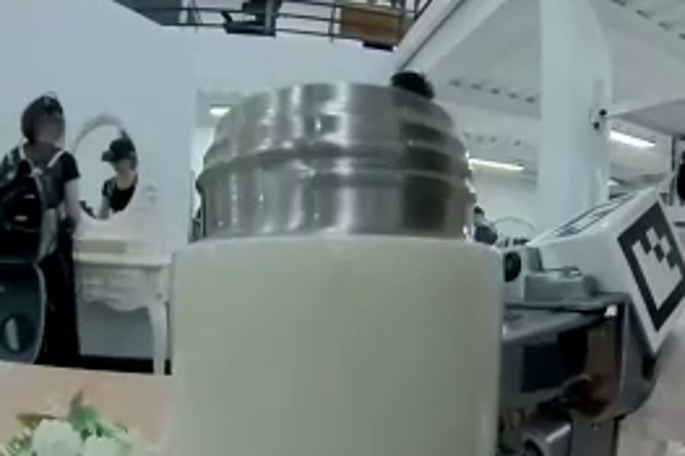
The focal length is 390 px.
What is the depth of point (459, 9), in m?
2.456
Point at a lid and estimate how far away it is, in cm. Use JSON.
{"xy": [300, 160], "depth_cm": 8.2}
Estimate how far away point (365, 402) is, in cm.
8.0
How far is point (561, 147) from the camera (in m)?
1.549
